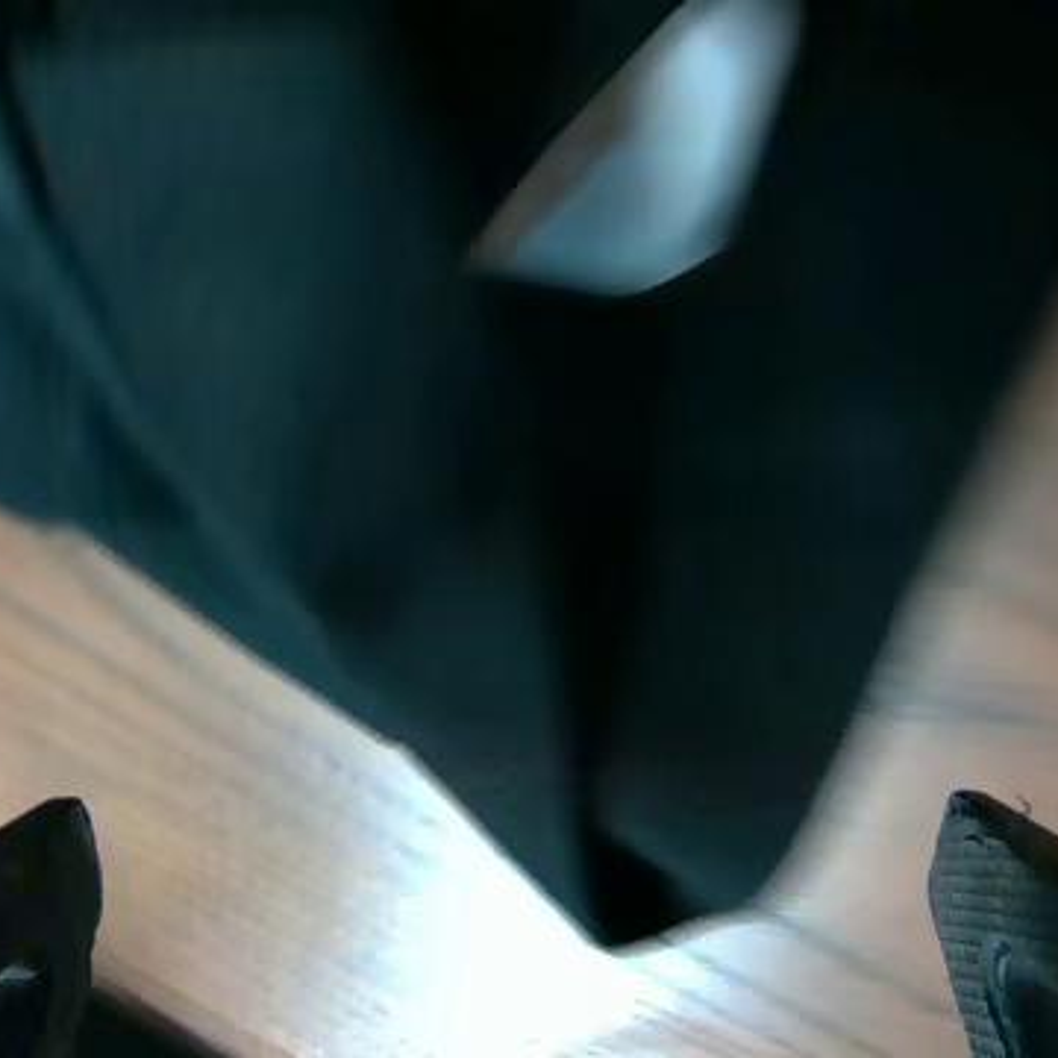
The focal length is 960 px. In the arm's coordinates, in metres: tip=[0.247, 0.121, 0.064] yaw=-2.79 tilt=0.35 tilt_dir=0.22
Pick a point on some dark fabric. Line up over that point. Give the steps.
Dark fabric: at (548, 509)
Spot straight below the gripper: (663, 576)
Gap right in the image ≈ -0.019 m
Gap up in the image ≈ 0.011 m
Image right, in the arm's axes = (cos(yaw), sin(yaw)) = (cos(-2.79), sin(-2.79)) = (-0.939, -0.344)
Image up, in the arm's axes = (-sin(yaw), cos(yaw)) = (0.344, -0.939)
Move = gap right · image right + gap up · image up = -0.019 · (-0.939, -0.344) + 0.011 · (0.344, -0.939) = (0.022, -0.004) m
Goal = tip + move = (0.247, 0.121) + (0.022, -0.004) = (0.269, 0.117) m
Distance to move = √(0.022² + (-0.004)²) = 0.022 m
Lined up to begin with (within 0.02 m)? 0.022 ≥ 0.02, so no
